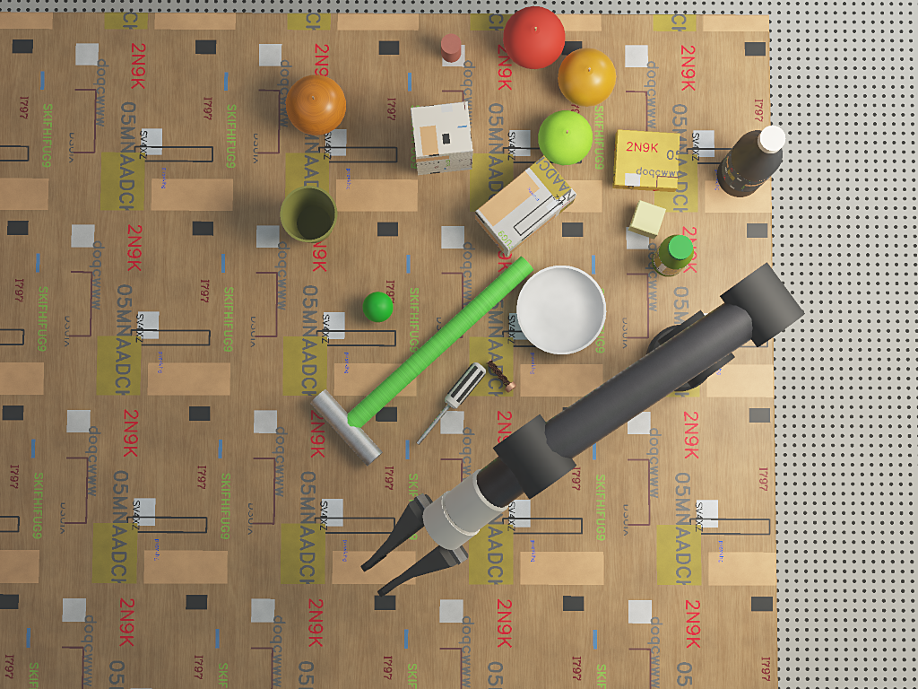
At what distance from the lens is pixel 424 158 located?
2.08m

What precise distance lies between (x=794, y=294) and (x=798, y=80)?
0.37 m

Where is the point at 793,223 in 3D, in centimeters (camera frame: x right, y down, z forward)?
(57.2, -20.6, 283.9)

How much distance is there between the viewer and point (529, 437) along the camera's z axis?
1.82 meters

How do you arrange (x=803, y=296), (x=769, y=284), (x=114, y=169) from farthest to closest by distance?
(x=803, y=296), (x=114, y=169), (x=769, y=284)

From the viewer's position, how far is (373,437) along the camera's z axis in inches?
85.11

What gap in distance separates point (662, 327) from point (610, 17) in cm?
42.0

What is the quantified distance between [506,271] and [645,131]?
25.8 centimetres

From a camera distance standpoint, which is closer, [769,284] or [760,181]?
[769,284]

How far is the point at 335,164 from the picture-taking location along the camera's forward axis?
2193mm

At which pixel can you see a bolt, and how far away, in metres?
(501, 377), 2.158 metres

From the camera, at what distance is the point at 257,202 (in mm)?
2188

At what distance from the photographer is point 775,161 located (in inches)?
80.01

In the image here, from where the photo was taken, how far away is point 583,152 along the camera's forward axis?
2145mm

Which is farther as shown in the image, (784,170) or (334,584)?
(784,170)

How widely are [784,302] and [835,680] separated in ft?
3.86

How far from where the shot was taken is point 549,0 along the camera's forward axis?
2872 mm

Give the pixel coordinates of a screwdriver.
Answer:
(458,393)

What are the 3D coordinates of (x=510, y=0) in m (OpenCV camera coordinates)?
(0.089, -0.594, 2.872)
